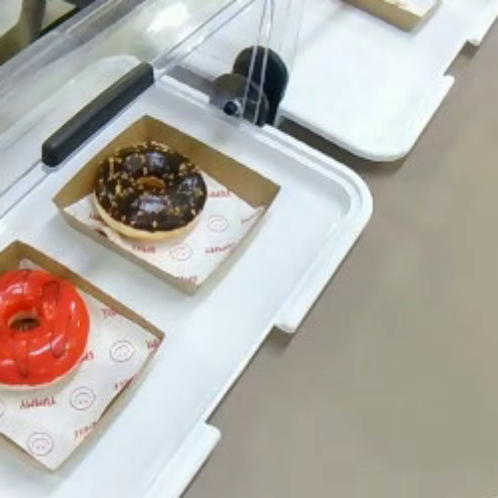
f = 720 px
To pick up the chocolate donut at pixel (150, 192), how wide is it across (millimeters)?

About 92 millimeters.

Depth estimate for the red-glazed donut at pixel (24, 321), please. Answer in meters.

0.498 meters, roughly.

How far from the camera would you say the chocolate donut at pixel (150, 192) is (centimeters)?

About 57.4 centimeters from the camera.

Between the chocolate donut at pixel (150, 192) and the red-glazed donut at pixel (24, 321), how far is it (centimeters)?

15.3 centimeters

